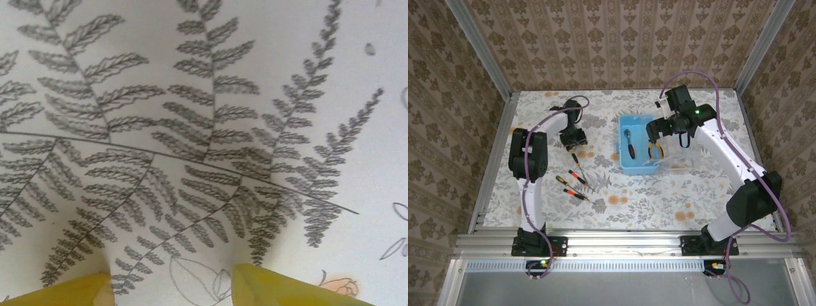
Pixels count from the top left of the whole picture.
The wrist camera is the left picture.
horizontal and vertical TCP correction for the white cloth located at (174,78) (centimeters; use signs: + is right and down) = -0.1, -6.1
